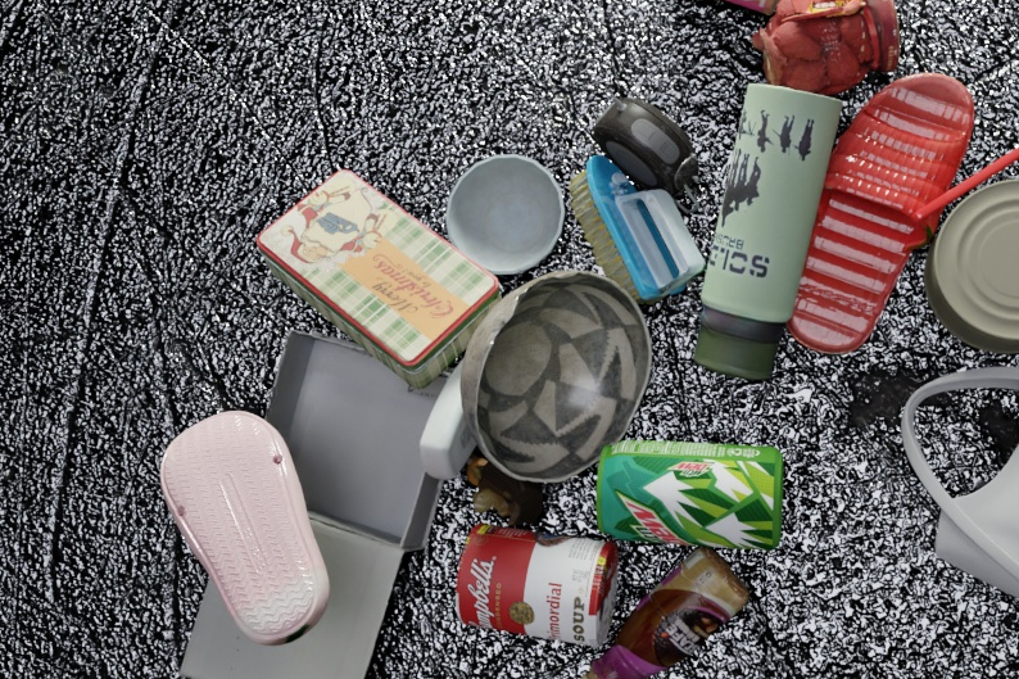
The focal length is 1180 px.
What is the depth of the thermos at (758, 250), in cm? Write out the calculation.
Opposite edges: (797, 90), (726, 374)
Actual size across the line of sight ≈ 23.6 cm
Apparent size = √((797 - 726)² + (374 - 90)²) = 293 px
Distance from the camera = focal length × actual size / apparent size = 1180 × 23.6 / 293 = 95.0 cm
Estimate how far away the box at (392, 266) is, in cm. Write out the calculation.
Opposite edges: (287, 211), (462, 352)
Actual size across the line of sight ≈ 19.5 cm
Apparent size = √((462 - 287)² + (352 - 211)²) = 225 px
Distance from the camera = focal length × actual size / apparent size = 1180 × 19.5 / 225 = 102.3 cm
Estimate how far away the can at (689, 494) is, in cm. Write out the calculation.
Opposite edges: (596, 488), (782, 500)
Actual size across the line of sight ≈ 15.1 cm
Apparent size = √((782 - 596)² + (500 - 488)²) = 186 px
Distance from the camera = focal length × actual size / apparent size = 1180 × 15.1 / 186 = 95.8 cm
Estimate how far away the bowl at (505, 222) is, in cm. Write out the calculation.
Opposite edges: (504, 155), (504, 275)
Actual size across the line of sight ≈ 10.6 cm
Apparent size = 275 - 155 = 120 px
Distance from the camera = focal length × actual size / apparent size = 1180 × 10.6 / 120 = 104.2 cm
